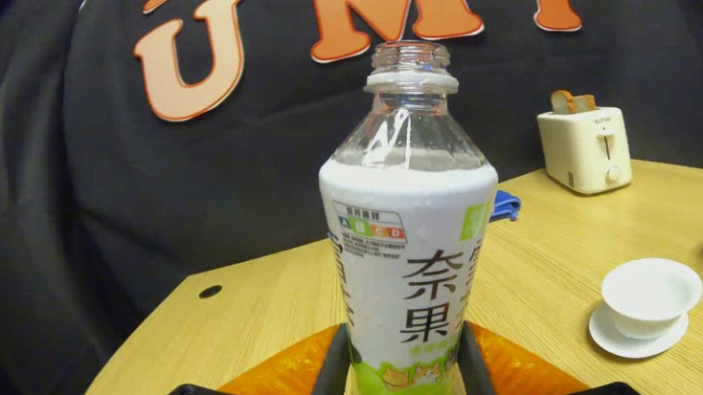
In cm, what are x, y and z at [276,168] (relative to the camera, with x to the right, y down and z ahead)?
(-14.8, -6.3, 58.2)

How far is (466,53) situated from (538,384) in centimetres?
60.4

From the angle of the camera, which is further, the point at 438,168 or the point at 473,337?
the point at 473,337

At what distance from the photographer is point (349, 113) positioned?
55.9cm

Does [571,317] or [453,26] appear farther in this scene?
[453,26]

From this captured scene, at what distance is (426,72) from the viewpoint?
0.290 ft

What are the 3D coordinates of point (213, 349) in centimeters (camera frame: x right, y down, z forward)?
(-18.8, 21.9, 32.3)

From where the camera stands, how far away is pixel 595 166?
0.407m

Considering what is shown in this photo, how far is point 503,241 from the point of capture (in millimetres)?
386

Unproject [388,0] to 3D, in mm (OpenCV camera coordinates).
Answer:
(52, -425, 466)

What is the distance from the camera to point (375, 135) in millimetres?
91

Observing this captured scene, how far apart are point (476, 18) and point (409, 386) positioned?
0.662 m

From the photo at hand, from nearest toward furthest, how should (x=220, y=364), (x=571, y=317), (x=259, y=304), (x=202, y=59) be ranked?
(x=571, y=317)
(x=220, y=364)
(x=259, y=304)
(x=202, y=59)

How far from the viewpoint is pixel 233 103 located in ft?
1.756

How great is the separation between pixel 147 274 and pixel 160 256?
0.082 metres

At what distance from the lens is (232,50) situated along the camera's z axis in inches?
20.03

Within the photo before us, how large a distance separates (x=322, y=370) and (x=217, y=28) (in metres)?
0.663

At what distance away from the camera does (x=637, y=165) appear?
46.5 centimetres

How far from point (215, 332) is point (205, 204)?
31.6cm

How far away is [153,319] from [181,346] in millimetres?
168

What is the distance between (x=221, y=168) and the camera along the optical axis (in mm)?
570

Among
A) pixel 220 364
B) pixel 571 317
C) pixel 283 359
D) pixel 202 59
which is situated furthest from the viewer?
pixel 202 59
